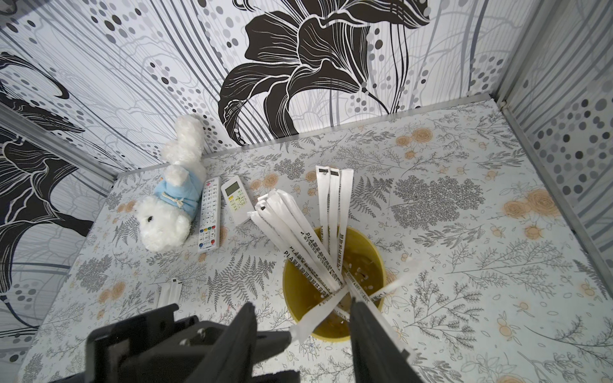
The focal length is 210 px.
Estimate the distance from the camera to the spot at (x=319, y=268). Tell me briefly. Around 10.6 inches.
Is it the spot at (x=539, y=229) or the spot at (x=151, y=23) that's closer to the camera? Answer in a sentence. The spot at (x=539, y=229) is nearer the lens.
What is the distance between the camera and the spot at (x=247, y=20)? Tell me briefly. Maybe 15.6 inches.
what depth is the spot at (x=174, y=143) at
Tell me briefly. Roughly 23.6 inches.
